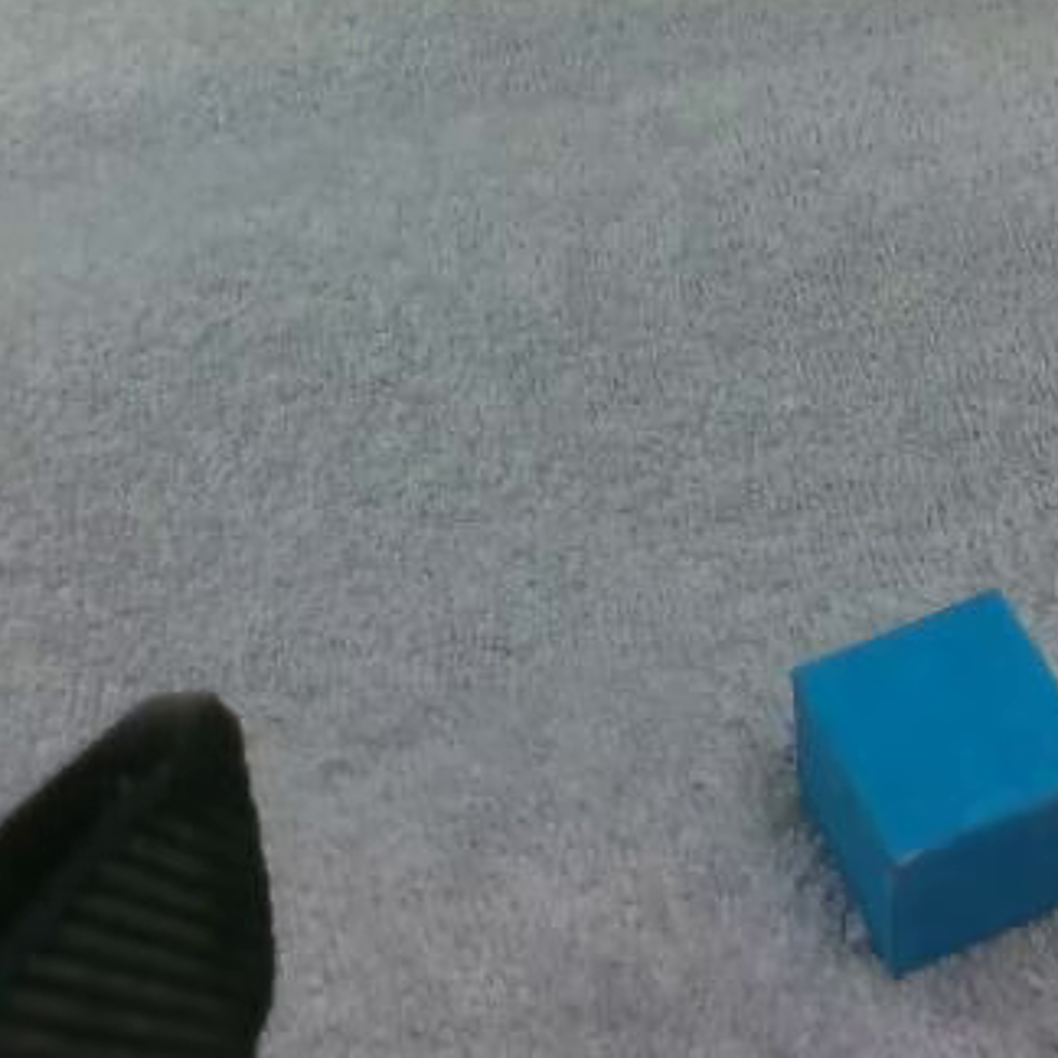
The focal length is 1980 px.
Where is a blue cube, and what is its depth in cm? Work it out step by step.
Location: (955, 782)
Edges: (892, 629), (1015, 925)
Size in the image = √((1015 − 892)² + (925 − 629)²) = 321 px
Real size ≈ 3.9 cm
Distance = focal length × real size ÷ size in the image = 1980 × 3.9 ÷ 321 = 24.1 cm
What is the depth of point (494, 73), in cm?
37.9
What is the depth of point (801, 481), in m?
0.304
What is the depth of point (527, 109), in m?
0.371
